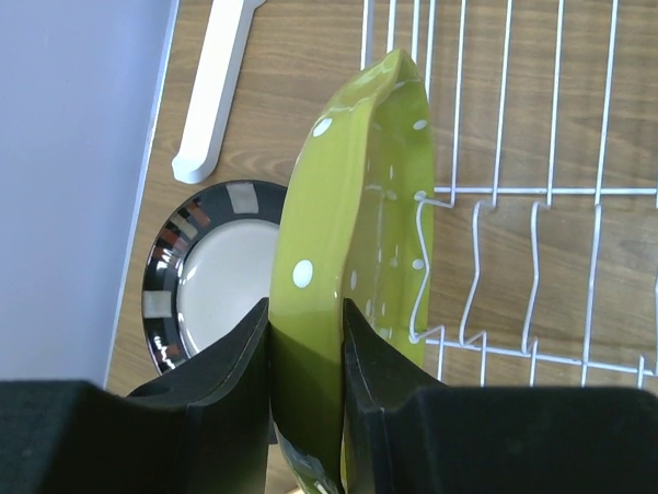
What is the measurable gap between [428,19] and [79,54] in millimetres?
305

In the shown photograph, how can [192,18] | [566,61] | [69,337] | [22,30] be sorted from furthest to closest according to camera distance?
[69,337] > [192,18] > [22,30] > [566,61]

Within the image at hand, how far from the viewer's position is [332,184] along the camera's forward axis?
0.366 feet

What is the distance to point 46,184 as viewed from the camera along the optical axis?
0.38m

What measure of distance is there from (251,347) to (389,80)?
0.312 feet

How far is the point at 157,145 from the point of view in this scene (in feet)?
1.40

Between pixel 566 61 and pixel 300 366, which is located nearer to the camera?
pixel 300 366

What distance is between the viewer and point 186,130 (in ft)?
1.25

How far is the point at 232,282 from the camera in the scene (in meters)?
0.38

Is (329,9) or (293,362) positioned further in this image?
(329,9)

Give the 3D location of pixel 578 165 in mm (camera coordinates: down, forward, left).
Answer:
(-54, 288, -168)

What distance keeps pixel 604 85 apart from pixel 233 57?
0.936 ft

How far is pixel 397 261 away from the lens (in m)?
0.25

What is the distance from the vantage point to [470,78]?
12.34 inches

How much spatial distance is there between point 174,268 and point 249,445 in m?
0.33

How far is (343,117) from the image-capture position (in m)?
0.12

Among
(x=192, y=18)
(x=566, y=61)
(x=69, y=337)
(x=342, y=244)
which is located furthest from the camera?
(x=69, y=337)

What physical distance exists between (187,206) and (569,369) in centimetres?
32.6

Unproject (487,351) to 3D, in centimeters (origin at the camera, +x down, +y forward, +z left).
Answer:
(7.4, 30.1, -11.2)

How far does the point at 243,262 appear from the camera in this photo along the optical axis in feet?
1.24

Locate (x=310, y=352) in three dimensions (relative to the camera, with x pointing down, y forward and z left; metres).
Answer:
(0.026, 0.106, 0.005)

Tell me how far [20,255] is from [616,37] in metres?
0.49

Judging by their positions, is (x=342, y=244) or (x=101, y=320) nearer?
(x=342, y=244)
